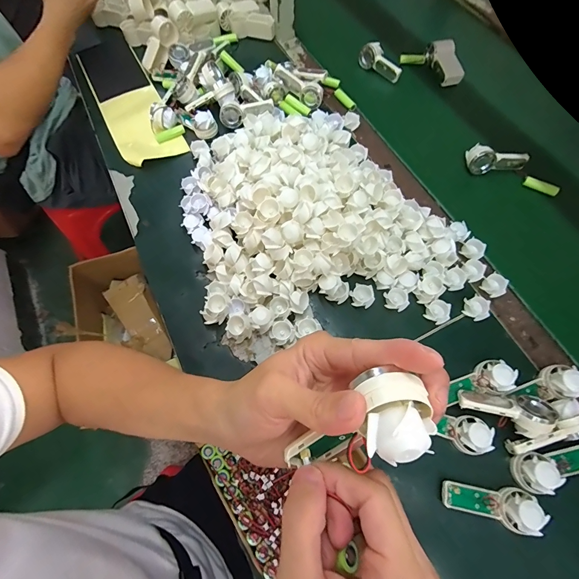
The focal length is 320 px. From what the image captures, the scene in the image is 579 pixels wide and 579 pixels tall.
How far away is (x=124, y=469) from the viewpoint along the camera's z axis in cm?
97.4

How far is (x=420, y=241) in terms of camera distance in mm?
428

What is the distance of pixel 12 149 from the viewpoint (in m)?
0.51

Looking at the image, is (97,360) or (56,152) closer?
(97,360)

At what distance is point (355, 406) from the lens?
0.486ft

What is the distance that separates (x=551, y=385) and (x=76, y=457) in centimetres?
113.6

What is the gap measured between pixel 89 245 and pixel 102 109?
484mm

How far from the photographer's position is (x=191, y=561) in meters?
0.39

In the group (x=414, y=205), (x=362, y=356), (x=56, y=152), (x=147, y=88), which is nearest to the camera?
(x=362, y=356)

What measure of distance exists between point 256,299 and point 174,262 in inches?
5.78

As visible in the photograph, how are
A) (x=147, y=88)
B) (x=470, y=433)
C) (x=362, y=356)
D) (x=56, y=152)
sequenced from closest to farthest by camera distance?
(x=362, y=356) < (x=470, y=433) < (x=147, y=88) < (x=56, y=152)

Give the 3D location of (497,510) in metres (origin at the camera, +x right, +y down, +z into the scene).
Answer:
(0.214, 0.228, 0.332)

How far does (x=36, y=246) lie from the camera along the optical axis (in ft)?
4.24

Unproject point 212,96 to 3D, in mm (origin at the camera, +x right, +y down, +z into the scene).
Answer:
(-132, -332, 554)

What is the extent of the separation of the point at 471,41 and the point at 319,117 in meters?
0.48

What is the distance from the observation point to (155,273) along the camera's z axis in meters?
0.47

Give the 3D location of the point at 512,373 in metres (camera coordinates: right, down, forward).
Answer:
(0.251, 0.094, 0.363)

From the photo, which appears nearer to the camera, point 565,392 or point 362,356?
point 362,356

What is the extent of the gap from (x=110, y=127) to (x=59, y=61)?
11.1 cm

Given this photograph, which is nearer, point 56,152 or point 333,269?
point 333,269

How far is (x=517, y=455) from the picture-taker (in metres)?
0.35

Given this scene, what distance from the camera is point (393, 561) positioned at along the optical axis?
0.14 m

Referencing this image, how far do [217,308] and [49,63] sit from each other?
1.520 ft
